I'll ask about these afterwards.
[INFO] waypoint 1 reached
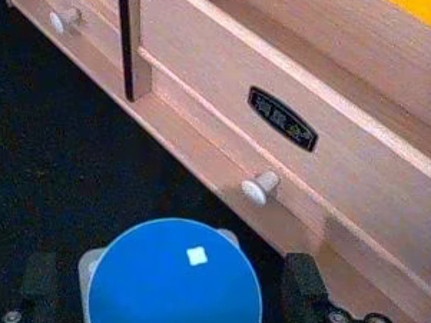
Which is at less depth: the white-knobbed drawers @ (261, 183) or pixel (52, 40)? It looks like the white-knobbed drawers @ (261, 183) is nearer.
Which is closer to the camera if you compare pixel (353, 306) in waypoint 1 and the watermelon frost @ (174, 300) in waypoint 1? That would be the watermelon frost @ (174, 300) in waypoint 1.
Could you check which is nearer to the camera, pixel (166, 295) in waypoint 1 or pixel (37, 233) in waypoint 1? Pixel (166, 295) in waypoint 1 is closer to the camera.
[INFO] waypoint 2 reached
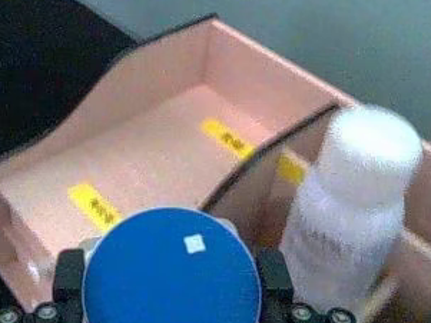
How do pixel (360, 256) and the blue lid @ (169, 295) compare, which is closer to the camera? The blue lid @ (169, 295), I think.
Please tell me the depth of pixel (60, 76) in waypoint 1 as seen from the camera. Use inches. Roughly 11.4 in.
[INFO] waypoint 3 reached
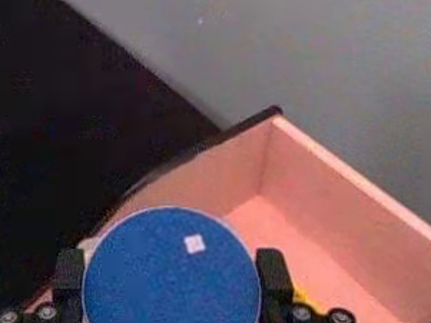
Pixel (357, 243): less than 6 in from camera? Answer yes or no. No.
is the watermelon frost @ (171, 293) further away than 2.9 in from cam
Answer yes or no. Yes.
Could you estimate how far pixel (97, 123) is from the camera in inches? 18.1 in, roughly.
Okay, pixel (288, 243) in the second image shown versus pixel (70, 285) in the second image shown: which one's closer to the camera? Closer: pixel (70, 285) in the second image shown
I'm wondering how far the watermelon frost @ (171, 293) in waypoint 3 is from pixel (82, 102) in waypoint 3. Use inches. That's roughly 13.8 in.
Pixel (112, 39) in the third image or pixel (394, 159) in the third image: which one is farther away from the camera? Pixel (112, 39) in the third image is the farther one.
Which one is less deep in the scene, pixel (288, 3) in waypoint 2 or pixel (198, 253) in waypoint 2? Pixel (198, 253) in waypoint 2 is closer to the camera.
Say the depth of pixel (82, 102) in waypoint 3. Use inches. 18.8 in, roughly.
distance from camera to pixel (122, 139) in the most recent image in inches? Around 17.8 in.
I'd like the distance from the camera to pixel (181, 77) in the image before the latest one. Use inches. Roughly 15.6 in.
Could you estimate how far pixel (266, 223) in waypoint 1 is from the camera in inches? About 9.8 in.
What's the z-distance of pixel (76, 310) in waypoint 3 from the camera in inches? 5.7 in.
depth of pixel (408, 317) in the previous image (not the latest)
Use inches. Close to 11.9 in.
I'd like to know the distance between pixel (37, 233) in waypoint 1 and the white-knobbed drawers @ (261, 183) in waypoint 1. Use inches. Best guess: 3.8 in.
